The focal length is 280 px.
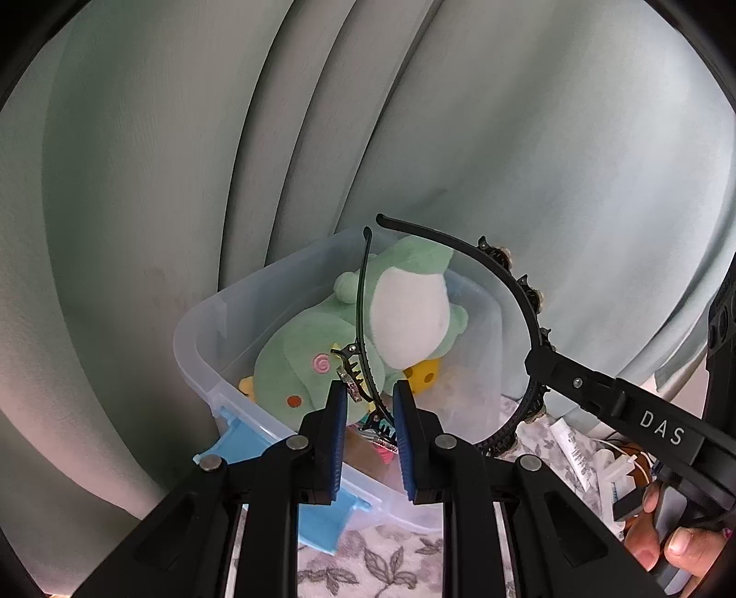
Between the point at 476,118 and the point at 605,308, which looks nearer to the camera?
the point at 476,118

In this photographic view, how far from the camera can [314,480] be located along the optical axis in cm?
6.6

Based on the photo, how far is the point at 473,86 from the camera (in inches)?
9.09

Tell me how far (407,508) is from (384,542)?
0.434 ft

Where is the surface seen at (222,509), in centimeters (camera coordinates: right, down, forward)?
(-3.7, 5.2, 5.3)

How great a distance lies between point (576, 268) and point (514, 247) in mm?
101

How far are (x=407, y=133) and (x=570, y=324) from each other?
0.37 meters

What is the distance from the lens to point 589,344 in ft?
1.15

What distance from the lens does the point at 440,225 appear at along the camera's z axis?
358 millimetres

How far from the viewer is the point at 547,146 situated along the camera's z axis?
0.810 feet

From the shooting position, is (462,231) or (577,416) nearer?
(462,231)

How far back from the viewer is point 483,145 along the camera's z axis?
0.28 m

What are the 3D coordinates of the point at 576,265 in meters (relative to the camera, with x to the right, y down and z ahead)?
(0.293, -0.065, 0.303)

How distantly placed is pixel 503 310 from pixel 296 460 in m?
0.38

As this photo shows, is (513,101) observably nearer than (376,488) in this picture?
No

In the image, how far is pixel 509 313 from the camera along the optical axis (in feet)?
1.23

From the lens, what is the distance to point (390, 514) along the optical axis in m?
0.14

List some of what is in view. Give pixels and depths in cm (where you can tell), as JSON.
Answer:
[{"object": "pale green curtain", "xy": [138, 184]}, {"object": "black headband", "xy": [514, 284], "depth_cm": 14.8}, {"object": "yellow toy", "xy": [426, 375]}, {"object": "clear plastic bin", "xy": [203, 350]}]
